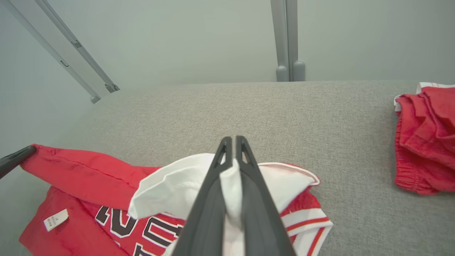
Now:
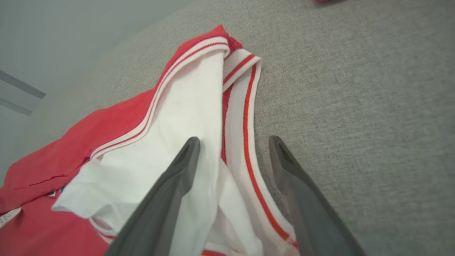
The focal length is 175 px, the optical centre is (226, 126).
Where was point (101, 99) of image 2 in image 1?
[170, 149]
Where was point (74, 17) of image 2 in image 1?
[162, 37]
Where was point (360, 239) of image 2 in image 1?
out of view
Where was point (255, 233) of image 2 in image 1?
out of view
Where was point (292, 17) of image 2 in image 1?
[368, 184]
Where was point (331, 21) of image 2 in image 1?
[403, 215]
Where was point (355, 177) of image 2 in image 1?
out of view
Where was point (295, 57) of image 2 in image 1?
[362, 234]
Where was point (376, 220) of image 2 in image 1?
out of view
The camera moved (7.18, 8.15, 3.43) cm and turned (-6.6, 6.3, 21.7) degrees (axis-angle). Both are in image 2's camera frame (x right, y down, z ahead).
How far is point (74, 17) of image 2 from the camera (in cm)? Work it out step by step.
In image 1: (162, 37)
Lens distortion: too large to triangulate
Depth ≈ 56.2 cm
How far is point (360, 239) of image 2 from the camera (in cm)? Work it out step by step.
In image 1: out of view, so can't triangulate
Depth ≈ 7.7 cm
